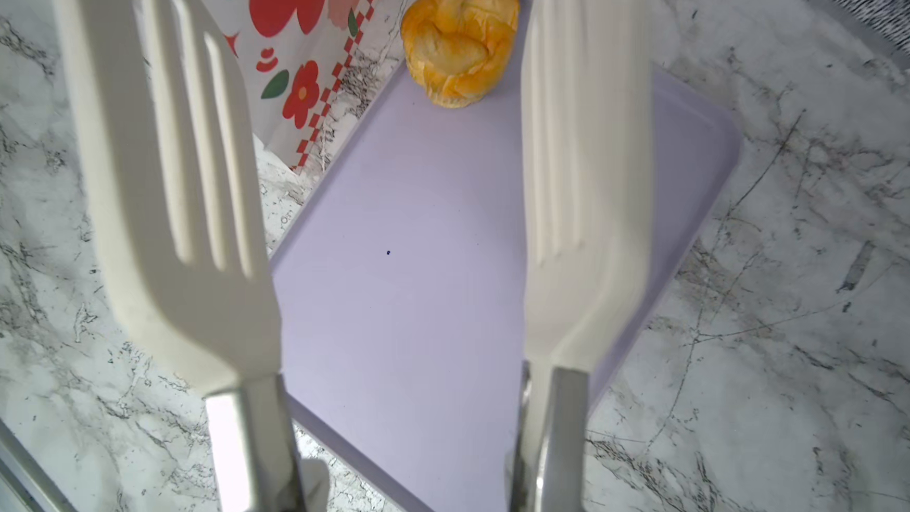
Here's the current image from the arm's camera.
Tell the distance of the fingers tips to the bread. I'd put it at 27.6 cm.
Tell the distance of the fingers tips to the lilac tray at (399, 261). I'd put it at 20.5 cm.
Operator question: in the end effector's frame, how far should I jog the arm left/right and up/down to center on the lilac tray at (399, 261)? Shift 1.6 cm to the left and 3.2 cm down.
